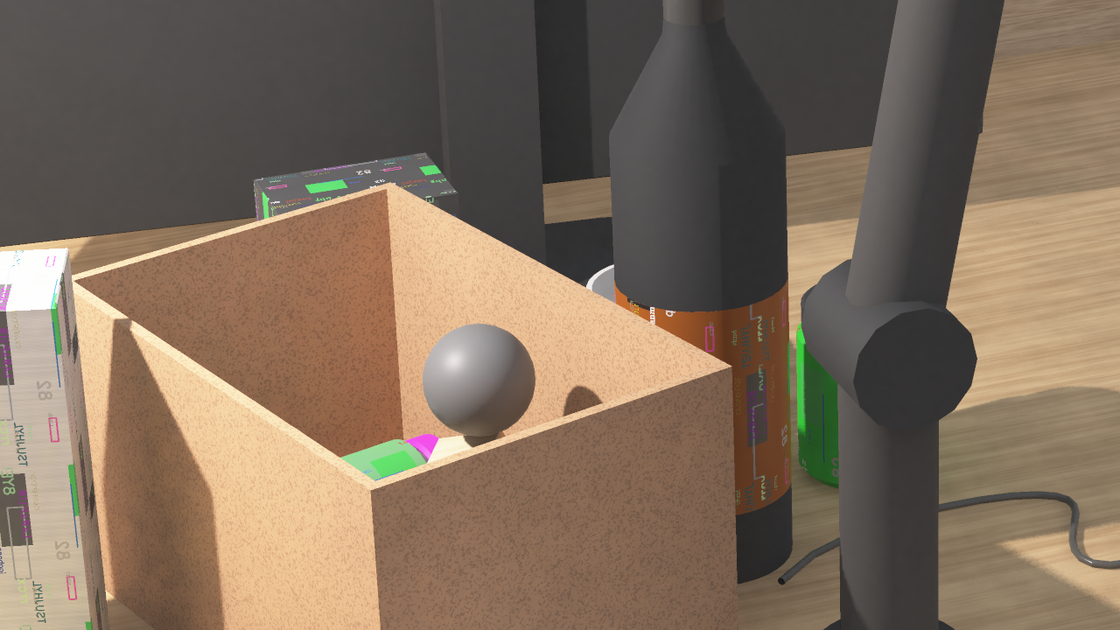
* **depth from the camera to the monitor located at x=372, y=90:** 2.1 m
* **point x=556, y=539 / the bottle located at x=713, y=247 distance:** 0.2 m
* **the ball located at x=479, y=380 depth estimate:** 1.7 m
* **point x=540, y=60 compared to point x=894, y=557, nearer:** point x=894, y=557
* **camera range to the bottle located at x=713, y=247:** 1.7 m
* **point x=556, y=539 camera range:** 1.6 m
